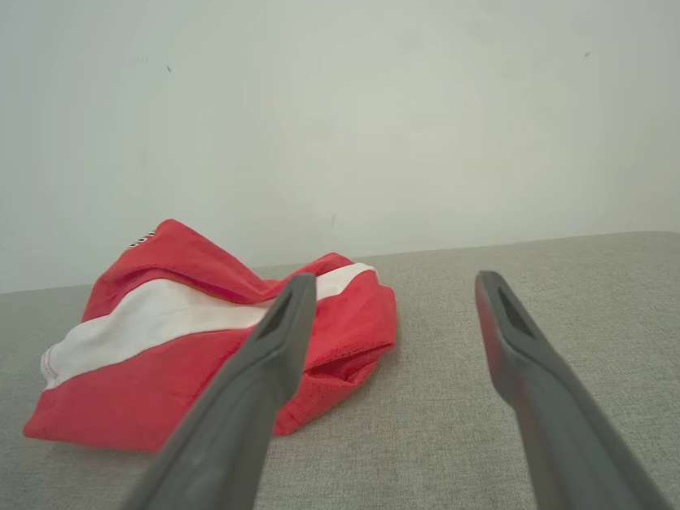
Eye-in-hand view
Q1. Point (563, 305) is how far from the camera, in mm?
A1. 309 millimetres

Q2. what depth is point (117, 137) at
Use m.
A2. 0.663 metres

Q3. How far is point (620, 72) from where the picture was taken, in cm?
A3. 49.4 centimetres

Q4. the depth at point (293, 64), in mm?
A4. 577 millimetres

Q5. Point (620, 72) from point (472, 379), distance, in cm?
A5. 50.5 centimetres

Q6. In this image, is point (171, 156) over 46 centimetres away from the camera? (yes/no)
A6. yes

